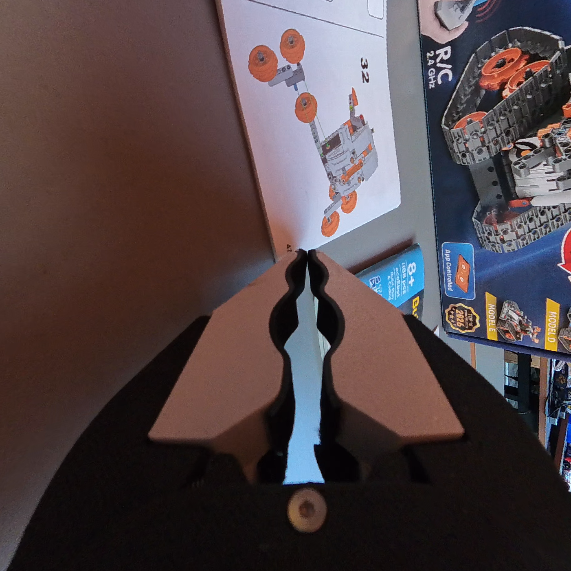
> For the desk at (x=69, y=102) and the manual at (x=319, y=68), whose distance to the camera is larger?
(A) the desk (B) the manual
B
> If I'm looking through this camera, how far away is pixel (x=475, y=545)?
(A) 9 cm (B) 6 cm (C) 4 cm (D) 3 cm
C
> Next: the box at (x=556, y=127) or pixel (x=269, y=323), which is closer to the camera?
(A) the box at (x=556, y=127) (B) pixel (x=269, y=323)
B
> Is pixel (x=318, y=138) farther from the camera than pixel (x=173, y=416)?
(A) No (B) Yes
B
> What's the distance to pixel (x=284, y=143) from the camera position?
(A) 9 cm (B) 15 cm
B
